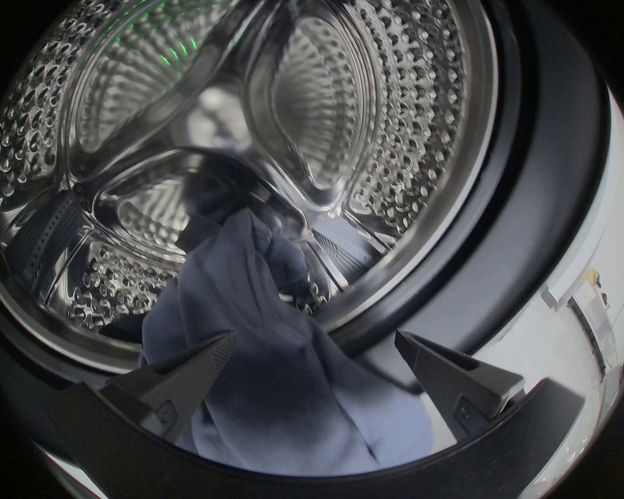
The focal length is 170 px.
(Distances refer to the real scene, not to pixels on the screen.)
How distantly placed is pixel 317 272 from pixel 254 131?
0.233 metres

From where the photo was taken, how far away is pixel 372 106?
22.3cm

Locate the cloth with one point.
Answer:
(280,389)

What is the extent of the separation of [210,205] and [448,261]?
0.314 meters

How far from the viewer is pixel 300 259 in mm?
278

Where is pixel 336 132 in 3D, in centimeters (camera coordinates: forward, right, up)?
(27.3, 4.7, 21.6)

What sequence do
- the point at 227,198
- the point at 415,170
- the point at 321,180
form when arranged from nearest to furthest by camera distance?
the point at 415,170 → the point at 227,198 → the point at 321,180

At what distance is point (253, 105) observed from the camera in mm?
159

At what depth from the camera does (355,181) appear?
30.7 cm

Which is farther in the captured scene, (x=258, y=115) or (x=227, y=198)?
(x=227, y=198)

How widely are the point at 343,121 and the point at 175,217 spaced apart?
0.345m

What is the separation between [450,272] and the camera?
0.092 meters

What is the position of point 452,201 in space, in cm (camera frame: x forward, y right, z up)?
(9.3, 9.8, 3.3)

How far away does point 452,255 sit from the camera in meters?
0.092

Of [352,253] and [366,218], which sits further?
[366,218]

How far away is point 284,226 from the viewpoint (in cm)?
30.7

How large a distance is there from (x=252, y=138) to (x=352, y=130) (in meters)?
0.196

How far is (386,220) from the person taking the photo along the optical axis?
0.810 feet
